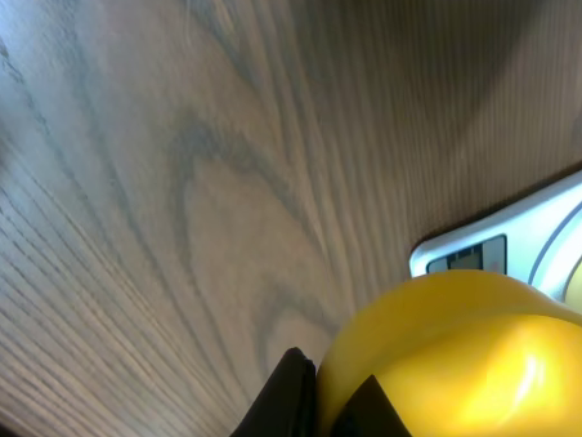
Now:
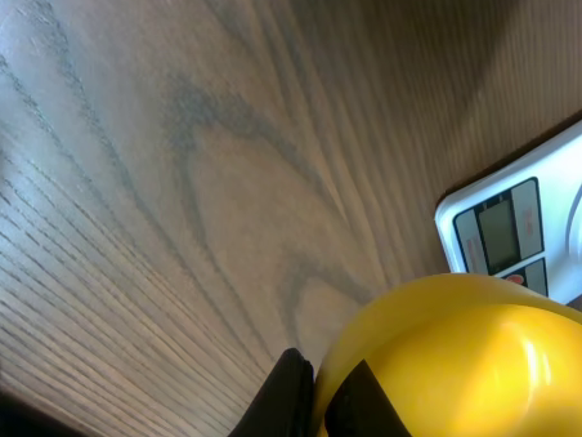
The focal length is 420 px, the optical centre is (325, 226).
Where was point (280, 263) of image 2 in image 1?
[259, 292]
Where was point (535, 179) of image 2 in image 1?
[504, 236]
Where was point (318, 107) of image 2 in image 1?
[314, 151]
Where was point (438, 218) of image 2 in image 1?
[412, 262]
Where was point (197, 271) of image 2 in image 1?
[178, 293]
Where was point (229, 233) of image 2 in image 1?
[214, 260]
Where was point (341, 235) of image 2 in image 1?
[321, 270]
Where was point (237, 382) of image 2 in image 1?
[201, 403]
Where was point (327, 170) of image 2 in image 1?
[315, 209]
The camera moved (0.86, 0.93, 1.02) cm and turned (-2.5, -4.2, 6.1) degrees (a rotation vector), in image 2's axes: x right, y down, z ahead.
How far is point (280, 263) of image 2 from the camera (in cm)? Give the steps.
Match in image 1: (259, 292)
Lens distortion: small
Without the rotation = (259, 292) rotated by (2.5, 4.2, -6.1) degrees = (297, 278)
Parallax in x = 297 - 280 = 17 px
Pixels from centre = 297 - 325 = -28 px
Depth = (focal length × move right - pixels from centre × move ahead) / parallax = (420 × 0.86 - (-28) × 1.02) / 17 = (361.2 - (-28.56)) / 17 = 389.76 / 17 = 22.9 cm
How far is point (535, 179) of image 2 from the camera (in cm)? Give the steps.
Match in image 1: (504, 236)
Lens distortion: small
Without the rotation = (504, 236) rotated by (2.5, 4.2, -6.1) degrees = (541, 196)
Parallax in y = 196 - 179 = 17 px
Pixels from centre = 196 - 226 = -30 px
Depth = (focal length × move down - pixels from centre × move ahead) / parallax = (420 × 0.93 - (-30) × 1.02) / 17 = (390.6 - (-30.6)) / 17 = 421.2 / 17 = 24.8 cm
